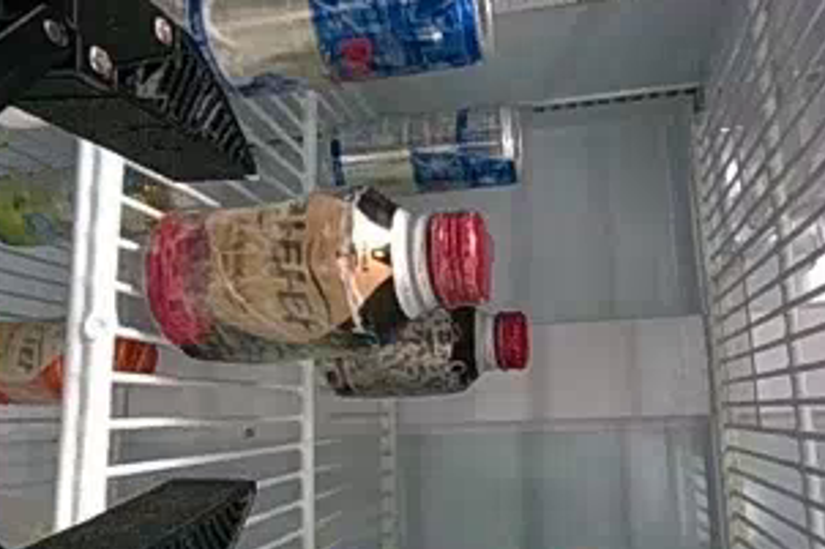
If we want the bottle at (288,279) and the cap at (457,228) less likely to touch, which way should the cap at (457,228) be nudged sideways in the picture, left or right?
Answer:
Right
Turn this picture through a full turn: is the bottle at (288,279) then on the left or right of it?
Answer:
Left
